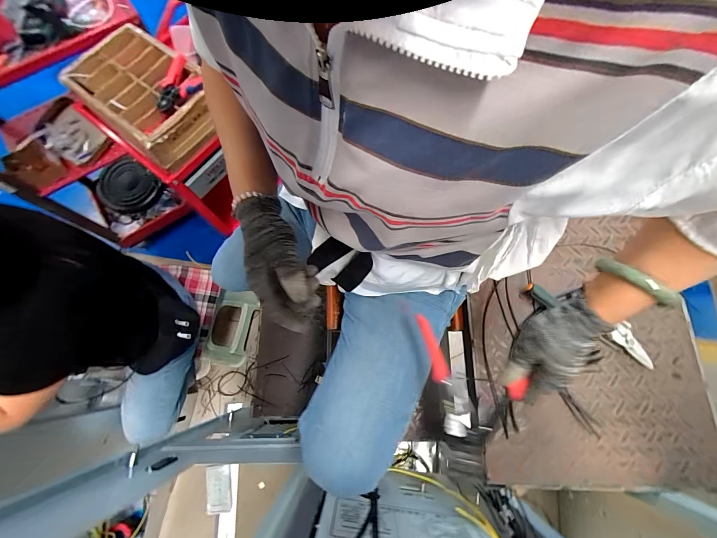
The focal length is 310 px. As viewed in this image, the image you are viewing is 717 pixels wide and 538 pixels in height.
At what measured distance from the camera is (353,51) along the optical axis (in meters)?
0.170

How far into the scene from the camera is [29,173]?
1.112m

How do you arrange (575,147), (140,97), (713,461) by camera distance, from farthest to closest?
1. (140,97)
2. (713,461)
3. (575,147)

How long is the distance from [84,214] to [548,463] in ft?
6.357

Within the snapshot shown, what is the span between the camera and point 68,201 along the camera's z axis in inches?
55.88

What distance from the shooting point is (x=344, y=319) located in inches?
20.19

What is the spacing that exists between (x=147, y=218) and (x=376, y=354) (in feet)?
5.456

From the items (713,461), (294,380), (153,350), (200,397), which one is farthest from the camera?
(200,397)

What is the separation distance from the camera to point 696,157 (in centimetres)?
18.4

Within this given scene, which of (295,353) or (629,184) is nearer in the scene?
(629,184)

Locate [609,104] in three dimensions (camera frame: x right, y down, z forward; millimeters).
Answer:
(111, -72, 137)

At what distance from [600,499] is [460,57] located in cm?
165.3

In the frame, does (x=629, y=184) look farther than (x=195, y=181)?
No

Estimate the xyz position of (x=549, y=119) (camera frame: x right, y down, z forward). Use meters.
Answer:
(0.090, -0.070, 0.147)

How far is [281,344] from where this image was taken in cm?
107.3

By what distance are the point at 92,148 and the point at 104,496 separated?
1.191m

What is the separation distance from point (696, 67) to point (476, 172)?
0.090 metres

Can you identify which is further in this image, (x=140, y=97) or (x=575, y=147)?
(x=140, y=97)

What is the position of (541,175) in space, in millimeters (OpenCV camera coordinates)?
(106, -54, 181)

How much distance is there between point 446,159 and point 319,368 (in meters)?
1.003

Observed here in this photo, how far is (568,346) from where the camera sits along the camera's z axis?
31.7cm

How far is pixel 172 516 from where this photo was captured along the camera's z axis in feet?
4.519

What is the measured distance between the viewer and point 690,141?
0.172 m
